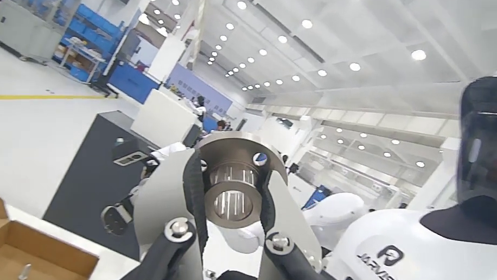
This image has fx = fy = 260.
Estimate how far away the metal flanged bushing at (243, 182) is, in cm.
13.7
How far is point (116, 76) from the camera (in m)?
6.563
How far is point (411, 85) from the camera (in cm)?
584.1
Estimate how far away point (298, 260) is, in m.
0.082
